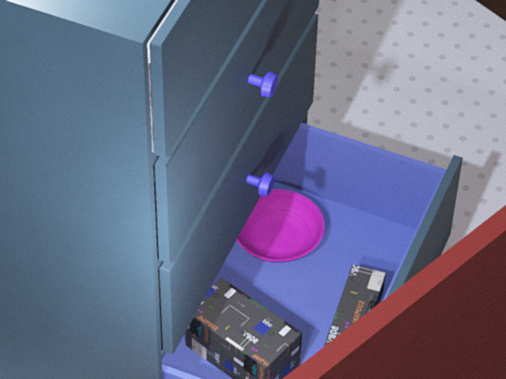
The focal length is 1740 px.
Of point (435, 318) and the bowl located at (282, 227), the one nearer the lens is point (435, 318).
Comparing point (241, 187) with point (121, 77), the object at greater depth is point (241, 187).
The camera is separated from the box located at (243, 335) by 2.06 metres.
The camera sees point (268, 358) at a depth of 2.04 metres.
